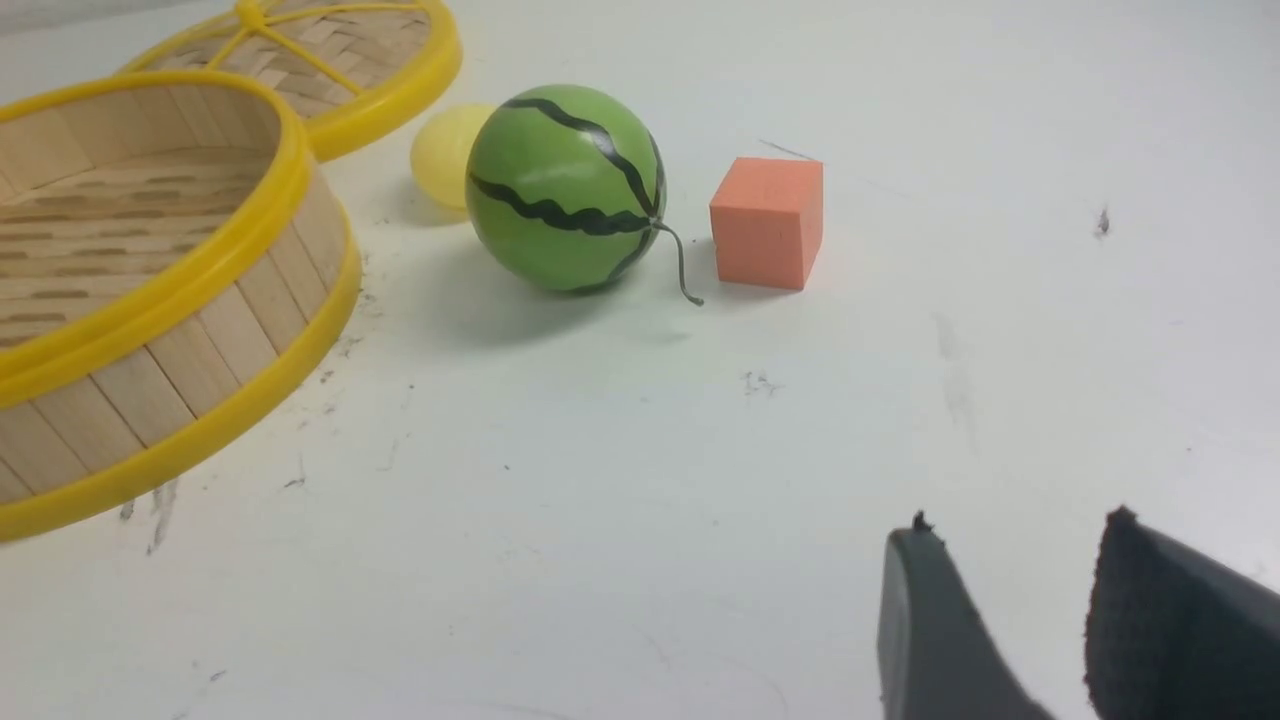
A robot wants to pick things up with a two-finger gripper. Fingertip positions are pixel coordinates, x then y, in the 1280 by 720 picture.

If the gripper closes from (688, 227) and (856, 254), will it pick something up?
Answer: No

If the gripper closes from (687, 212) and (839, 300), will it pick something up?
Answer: No

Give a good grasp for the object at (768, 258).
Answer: [[703, 233], [844, 248]]

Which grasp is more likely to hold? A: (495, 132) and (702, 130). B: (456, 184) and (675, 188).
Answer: B

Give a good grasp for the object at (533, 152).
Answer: [[467, 229], [662, 140]]

